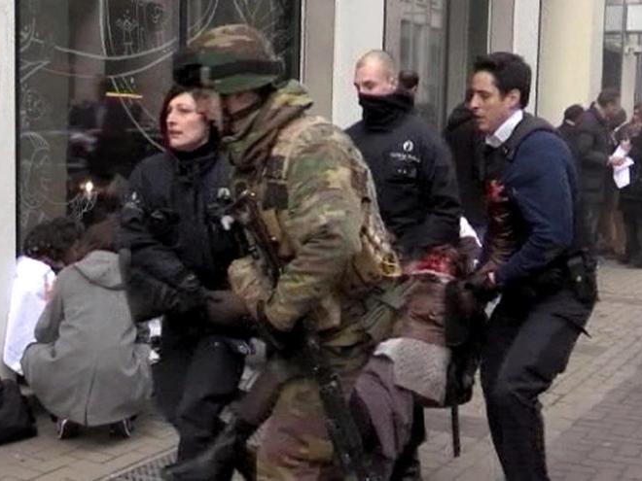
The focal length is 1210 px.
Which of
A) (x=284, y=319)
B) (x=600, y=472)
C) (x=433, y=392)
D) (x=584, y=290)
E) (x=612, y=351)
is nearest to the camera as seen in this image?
(x=284, y=319)

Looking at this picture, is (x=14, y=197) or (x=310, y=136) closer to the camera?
(x=310, y=136)

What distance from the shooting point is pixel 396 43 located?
11.4m

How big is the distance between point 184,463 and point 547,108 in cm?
1284

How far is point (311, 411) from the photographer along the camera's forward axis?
3.51m

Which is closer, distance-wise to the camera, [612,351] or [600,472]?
[600,472]

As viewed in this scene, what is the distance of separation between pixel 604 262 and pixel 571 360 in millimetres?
5867

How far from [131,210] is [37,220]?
2.83 m

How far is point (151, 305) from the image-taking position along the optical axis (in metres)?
4.61

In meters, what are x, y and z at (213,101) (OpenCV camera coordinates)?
(-0.32, -0.42, 3.64)

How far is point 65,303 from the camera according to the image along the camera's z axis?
6.14 meters

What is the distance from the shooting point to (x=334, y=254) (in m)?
3.31

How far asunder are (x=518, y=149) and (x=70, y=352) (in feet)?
8.39

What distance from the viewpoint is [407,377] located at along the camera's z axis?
3888 millimetres

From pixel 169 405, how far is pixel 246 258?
1371 mm

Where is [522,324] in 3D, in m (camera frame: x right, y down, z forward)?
(0.80, 0.33, 4.81)

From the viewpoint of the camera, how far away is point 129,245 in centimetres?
470

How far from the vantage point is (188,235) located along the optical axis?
15.3 ft

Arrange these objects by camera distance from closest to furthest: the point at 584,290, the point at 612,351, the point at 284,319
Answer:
the point at 284,319
the point at 584,290
the point at 612,351

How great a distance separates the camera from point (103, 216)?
798 centimetres

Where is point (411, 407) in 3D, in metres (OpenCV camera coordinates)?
(0.30, 0.55, 4.00)

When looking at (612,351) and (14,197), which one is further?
(612,351)

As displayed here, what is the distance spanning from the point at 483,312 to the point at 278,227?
67.1 inches
